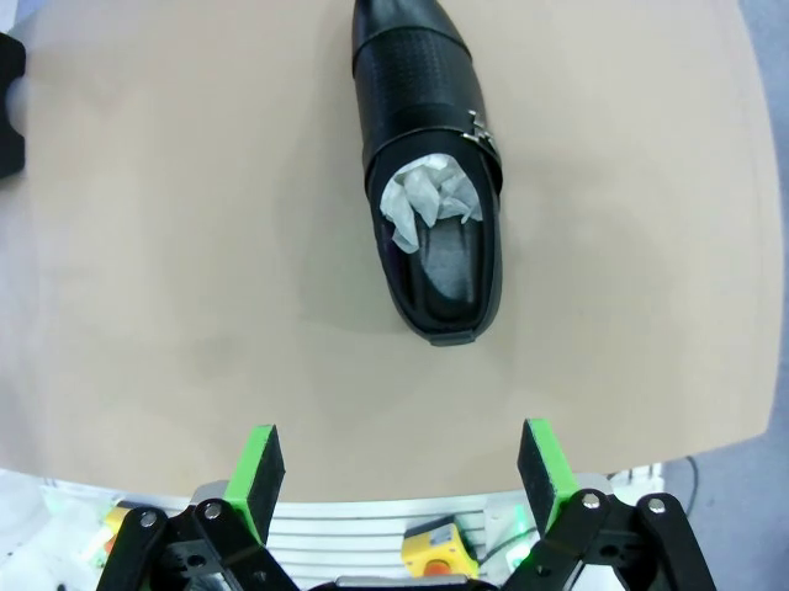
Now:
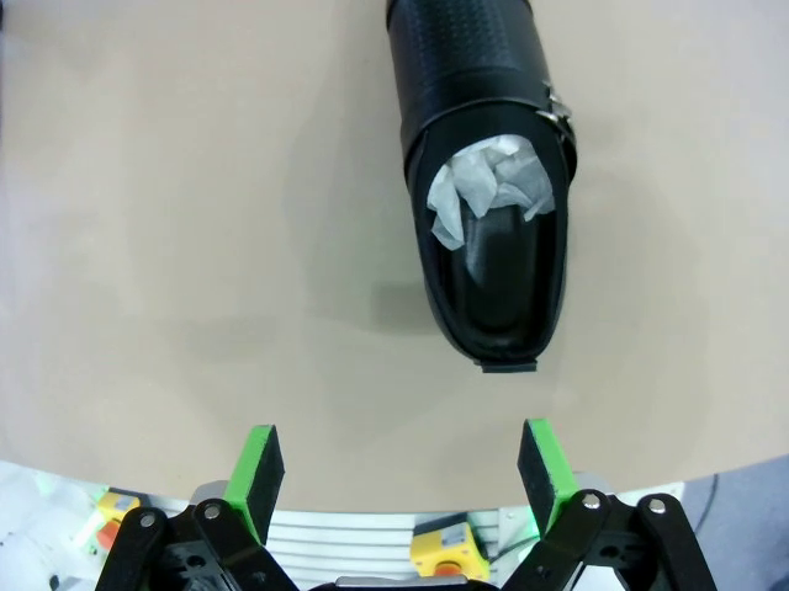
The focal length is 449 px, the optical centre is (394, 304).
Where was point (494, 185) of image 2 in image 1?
[438, 198]
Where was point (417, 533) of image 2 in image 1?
[407, 536]
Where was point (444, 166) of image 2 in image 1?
[393, 183]
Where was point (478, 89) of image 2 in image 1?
[417, 122]
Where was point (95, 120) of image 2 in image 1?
[112, 156]
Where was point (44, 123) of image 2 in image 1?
[66, 158]
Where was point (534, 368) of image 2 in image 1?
[474, 341]
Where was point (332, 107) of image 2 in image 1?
[312, 144]
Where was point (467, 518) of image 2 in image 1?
[455, 521]
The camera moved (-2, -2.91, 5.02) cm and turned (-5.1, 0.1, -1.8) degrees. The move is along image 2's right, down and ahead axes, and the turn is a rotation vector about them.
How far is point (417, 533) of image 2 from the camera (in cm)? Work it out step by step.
In image 1: (407, 536)
Lens distortion: too large to triangulate
Depth by eye ~ 51.7 cm
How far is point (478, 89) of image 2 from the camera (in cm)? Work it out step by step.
In image 1: (417, 122)
Lens distortion: too large to triangulate
Depth by eye ~ 17.2 cm
